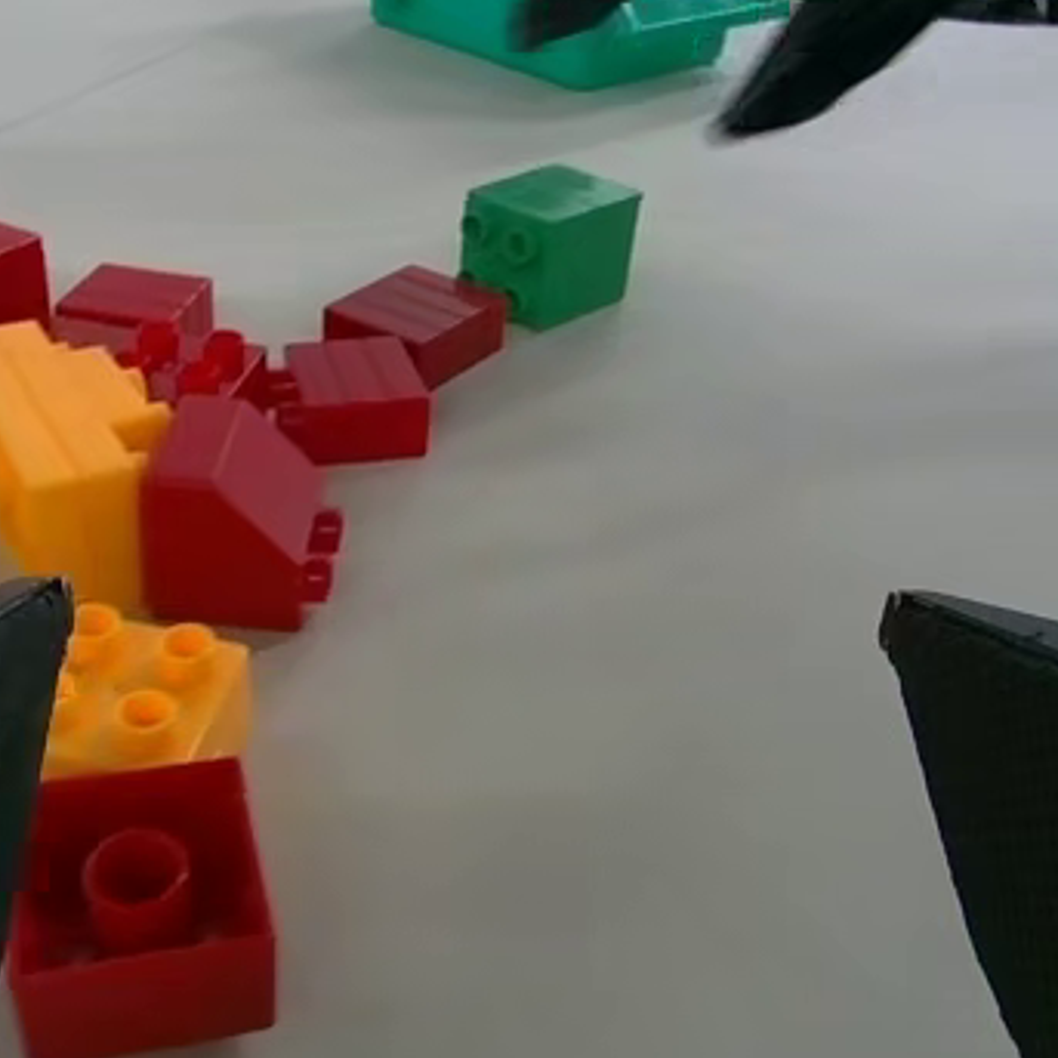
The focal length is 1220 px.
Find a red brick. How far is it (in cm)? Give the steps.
Pixel: (140, 905)
Endpoints: (109, 775), (156, 1045)
Apparent span = √((156 - 109)² + (1045 - 775)²) = 274 px
Real span ≈ 3.1 cm
Distance = focal length × real span / apparent span = 1220 × 3.1 / 274 = 13.8 cm
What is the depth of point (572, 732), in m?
0.187
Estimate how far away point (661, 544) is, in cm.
23.2
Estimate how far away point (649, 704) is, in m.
0.194
